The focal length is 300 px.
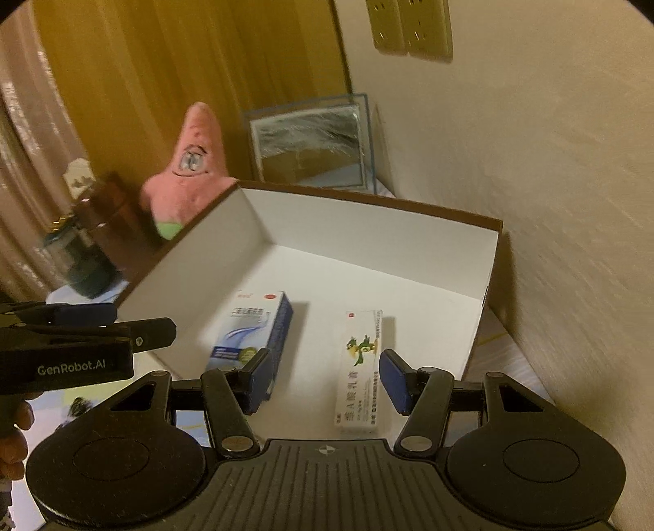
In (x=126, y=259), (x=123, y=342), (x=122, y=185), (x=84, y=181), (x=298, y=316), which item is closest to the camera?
(x=123, y=342)

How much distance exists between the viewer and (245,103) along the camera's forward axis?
1.480 feet

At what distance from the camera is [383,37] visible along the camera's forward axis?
0.953ft

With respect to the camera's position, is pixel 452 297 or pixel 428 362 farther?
pixel 452 297

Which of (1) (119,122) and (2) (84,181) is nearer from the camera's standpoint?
(1) (119,122)

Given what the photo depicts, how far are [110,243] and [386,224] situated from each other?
1.497 ft

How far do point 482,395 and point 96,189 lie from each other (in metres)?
0.569

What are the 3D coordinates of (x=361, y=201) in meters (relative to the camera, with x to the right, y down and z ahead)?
(0.038, -0.086, 0.312)

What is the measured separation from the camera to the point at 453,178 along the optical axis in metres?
0.314

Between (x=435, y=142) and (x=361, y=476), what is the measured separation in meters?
0.359

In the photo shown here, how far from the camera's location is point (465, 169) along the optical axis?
0.928 feet

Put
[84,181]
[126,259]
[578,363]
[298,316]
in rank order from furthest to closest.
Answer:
[84,181] → [126,259] → [298,316] → [578,363]

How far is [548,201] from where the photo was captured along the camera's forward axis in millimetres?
184

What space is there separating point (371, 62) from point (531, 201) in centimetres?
32.2

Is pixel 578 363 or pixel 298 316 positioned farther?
pixel 298 316

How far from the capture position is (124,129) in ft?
1.319

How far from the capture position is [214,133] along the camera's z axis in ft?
1.391

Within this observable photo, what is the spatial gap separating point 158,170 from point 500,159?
53.3 cm

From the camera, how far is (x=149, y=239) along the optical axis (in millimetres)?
493

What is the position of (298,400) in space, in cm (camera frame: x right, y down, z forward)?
(-2.8, 11.8, 29.5)

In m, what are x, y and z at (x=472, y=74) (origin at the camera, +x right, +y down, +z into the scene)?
(0.129, -0.184, 0.200)

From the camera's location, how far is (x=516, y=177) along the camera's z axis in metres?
0.212

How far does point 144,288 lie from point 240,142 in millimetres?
318
